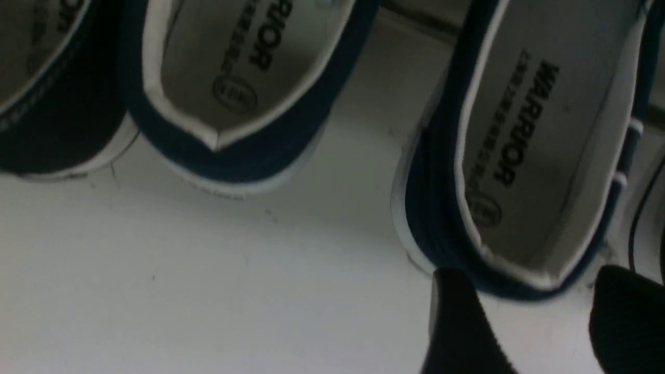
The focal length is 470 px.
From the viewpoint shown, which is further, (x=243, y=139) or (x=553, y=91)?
(x=553, y=91)

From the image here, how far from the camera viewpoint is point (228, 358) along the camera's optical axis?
274mm

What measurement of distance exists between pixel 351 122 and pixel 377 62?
0.042 meters

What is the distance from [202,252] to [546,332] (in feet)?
0.708

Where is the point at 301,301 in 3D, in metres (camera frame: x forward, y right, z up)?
(0.281, -0.025, -0.063)

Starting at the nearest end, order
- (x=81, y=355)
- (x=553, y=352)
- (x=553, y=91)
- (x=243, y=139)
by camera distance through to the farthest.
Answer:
(x=243, y=139) → (x=553, y=91) → (x=81, y=355) → (x=553, y=352)

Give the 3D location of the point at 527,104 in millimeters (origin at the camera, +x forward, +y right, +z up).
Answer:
(196, 77, 38)

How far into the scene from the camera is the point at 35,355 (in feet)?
0.866

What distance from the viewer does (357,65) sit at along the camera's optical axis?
11.53 inches

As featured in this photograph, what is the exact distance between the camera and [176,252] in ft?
0.904

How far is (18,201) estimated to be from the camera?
10.57 inches

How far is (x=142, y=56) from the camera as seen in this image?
0.468 ft

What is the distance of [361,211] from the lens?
0.288 m

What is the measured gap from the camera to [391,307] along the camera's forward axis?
0.286 m

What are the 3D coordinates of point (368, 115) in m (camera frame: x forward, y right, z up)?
(0.292, 0.016, 0.050)

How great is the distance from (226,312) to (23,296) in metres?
0.113

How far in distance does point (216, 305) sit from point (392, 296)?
105 mm

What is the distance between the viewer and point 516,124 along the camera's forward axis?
0.194 meters

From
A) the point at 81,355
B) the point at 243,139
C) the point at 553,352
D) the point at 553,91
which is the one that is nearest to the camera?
the point at 243,139

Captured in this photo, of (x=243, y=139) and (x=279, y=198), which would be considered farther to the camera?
(x=279, y=198)

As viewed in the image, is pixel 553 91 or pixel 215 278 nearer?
pixel 553 91

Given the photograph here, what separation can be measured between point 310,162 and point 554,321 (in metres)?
0.181

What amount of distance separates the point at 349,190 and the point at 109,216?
14.0cm
